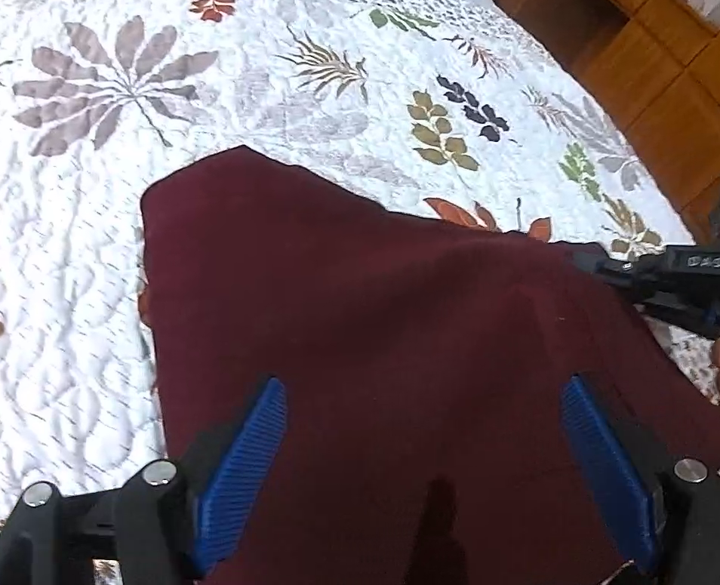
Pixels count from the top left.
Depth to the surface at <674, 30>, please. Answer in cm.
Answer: About 110 centimetres from the camera.
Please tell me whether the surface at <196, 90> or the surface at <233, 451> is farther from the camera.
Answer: The surface at <196, 90> is deeper.
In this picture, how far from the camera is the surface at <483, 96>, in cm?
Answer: 42 centimetres or so.
